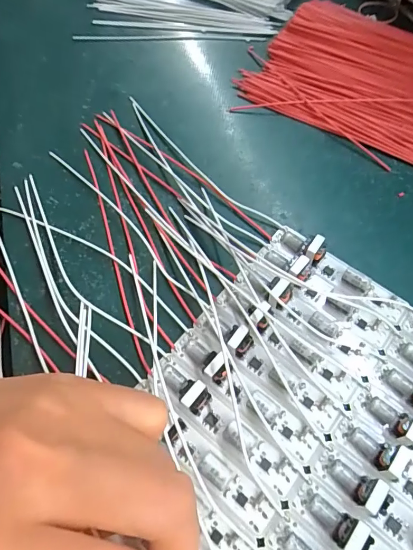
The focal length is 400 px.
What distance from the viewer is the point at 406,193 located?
218 mm

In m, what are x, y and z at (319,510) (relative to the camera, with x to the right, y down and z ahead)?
(0.042, 0.086, 0.150)

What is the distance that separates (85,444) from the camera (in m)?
0.12

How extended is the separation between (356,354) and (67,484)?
0.13 meters

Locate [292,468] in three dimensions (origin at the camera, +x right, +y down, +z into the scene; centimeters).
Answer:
(3.4, 7.6, 16.2)

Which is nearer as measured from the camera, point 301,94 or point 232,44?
point 301,94

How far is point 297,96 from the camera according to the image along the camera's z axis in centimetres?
25.3

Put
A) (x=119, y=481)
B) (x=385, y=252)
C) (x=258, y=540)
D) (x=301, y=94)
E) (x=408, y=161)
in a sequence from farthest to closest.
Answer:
(x=301, y=94)
(x=408, y=161)
(x=385, y=252)
(x=258, y=540)
(x=119, y=481)

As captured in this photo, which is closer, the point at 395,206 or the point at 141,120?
the point at 395,206

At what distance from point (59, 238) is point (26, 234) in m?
0.02

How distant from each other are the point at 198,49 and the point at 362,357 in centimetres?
24.6

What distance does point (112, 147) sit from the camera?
0.810ft

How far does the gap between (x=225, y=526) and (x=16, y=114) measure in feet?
0.87

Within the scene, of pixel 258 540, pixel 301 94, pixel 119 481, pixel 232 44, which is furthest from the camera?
pixel 232 44

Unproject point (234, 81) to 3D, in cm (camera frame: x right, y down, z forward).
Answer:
(2.0, -13.3, 26.6)

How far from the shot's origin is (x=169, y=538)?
11.7 centimetres

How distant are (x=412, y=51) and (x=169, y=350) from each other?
0.25 metres

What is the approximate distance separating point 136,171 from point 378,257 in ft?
0.48

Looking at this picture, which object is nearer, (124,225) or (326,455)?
(326,455)

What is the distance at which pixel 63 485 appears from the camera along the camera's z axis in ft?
0.36

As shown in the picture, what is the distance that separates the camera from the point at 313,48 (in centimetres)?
26.7

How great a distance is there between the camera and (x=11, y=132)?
258 mm

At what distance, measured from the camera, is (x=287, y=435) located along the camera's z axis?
16.7cm
